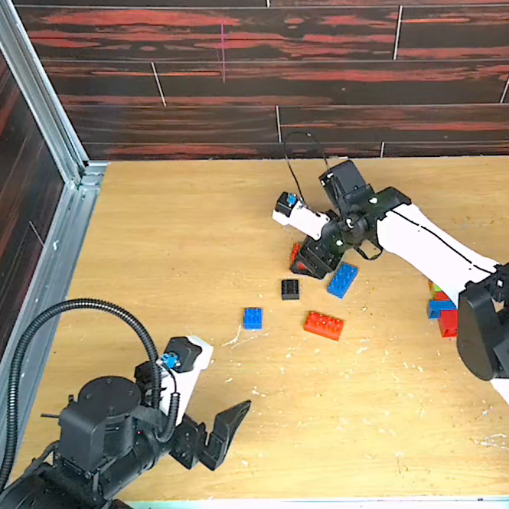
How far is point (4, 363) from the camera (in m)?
0.993
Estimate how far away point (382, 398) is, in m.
0.907
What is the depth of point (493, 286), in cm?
68.9
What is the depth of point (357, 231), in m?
0.817
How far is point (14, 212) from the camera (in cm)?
103.3
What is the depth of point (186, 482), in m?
0.834
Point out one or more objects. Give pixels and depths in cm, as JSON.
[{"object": "red long lego", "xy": [316, 324], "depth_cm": 96.8}, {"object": "blue long lego", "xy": [341, 282], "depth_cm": 102.2}]
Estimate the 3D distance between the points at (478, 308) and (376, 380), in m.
0.337
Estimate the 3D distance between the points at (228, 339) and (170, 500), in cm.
26.3
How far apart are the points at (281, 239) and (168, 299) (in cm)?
24.1
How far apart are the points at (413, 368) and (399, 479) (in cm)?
17.7
